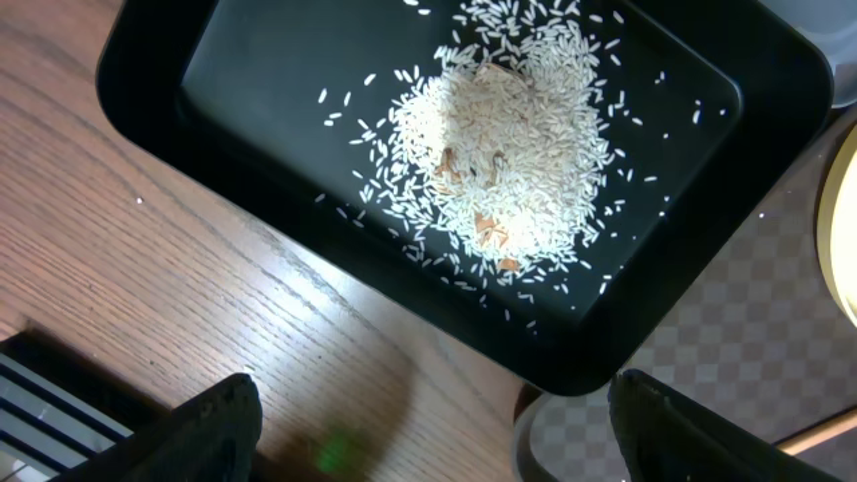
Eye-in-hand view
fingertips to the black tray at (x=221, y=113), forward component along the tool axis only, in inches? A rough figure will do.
About 6 inches

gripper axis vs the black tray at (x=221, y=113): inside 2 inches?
No

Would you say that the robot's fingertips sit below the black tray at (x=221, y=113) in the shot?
Yes

